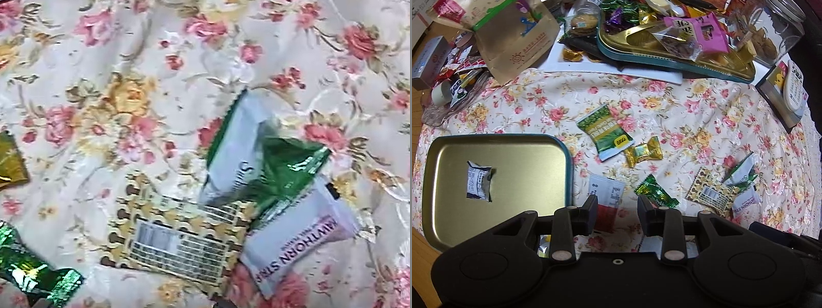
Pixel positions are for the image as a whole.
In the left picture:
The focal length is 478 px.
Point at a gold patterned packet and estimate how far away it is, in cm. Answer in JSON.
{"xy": [178, 244], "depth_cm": 22.9}
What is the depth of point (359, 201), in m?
0.23
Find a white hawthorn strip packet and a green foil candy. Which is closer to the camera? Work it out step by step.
White hawthorn strip packet: pixel (303, 247), depth ≈ 22.3 cm
Green foil candy: pixel (27, 267), depth ≈ 24.6 cm
Depths: 22.3 < 24.6
Closer: white hawthorn strip packet
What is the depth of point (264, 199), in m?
0.23
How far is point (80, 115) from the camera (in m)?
0.27
